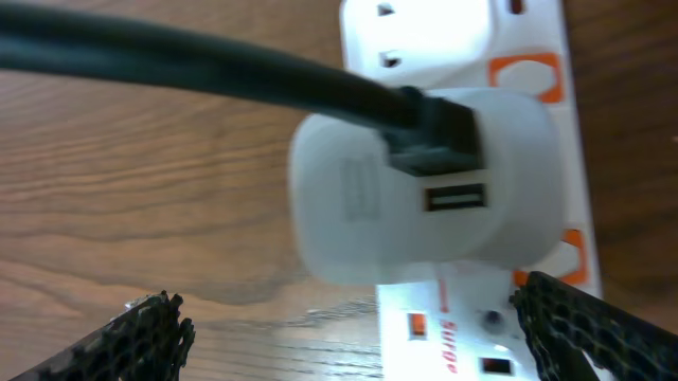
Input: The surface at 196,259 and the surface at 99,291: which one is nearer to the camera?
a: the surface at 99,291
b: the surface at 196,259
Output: b
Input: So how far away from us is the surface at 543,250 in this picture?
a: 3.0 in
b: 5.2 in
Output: a
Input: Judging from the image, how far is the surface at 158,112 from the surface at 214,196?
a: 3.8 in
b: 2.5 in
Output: b
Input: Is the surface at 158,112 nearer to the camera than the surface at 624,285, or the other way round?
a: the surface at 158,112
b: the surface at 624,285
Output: b
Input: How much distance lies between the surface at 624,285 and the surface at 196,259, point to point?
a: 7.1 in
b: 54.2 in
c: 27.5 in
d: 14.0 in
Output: a
